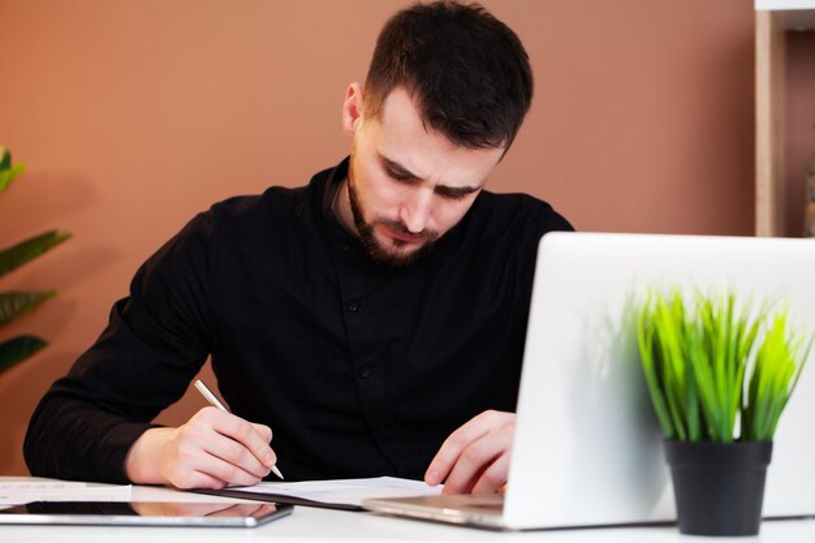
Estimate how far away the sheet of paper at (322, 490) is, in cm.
173.7
